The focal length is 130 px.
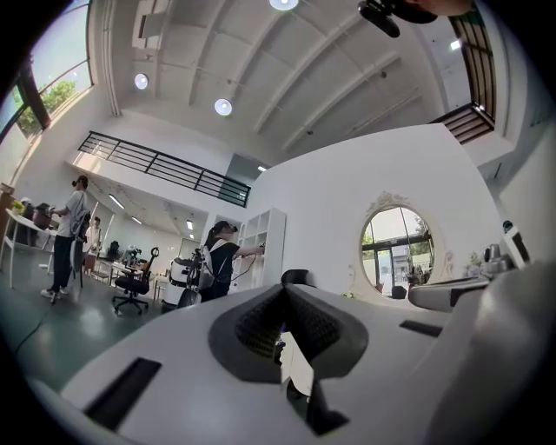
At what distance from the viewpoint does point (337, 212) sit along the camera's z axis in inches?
42.72

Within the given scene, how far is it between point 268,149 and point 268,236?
4326 millimetres

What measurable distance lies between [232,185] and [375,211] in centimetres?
371.2

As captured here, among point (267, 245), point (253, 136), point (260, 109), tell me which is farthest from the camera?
point (253, 136)

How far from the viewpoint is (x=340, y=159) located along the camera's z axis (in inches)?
48.77

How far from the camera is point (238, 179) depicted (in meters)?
4.014

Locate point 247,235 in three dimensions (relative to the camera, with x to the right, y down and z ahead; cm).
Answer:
(-51.0, 21.2, 200.8)

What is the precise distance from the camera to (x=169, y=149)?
2817 millimetres

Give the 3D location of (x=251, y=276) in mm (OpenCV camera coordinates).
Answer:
(-392, 766, 1718)

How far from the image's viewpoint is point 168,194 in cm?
263.0

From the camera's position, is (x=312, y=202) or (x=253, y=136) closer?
(x=312, y=202)

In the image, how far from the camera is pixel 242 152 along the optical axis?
4101 millimetres

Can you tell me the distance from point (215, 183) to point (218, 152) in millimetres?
1205

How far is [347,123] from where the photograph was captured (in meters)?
3.548

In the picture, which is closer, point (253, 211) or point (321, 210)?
point (321, 210)

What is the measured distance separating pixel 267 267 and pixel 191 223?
3.820 metres

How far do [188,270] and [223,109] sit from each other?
401.5cm

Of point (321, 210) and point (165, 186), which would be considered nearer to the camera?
point (321, 210)

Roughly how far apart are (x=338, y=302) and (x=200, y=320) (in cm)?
8.2

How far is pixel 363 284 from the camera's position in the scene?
694 mm

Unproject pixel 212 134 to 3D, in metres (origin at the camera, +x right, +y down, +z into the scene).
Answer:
(-2.210, -2.866, 3.572)

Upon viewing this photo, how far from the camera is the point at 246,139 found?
421.5 centimetres

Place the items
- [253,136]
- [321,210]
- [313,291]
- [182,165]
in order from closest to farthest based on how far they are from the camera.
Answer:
[313,291] < [321,210] < [182,165] < [253,136]
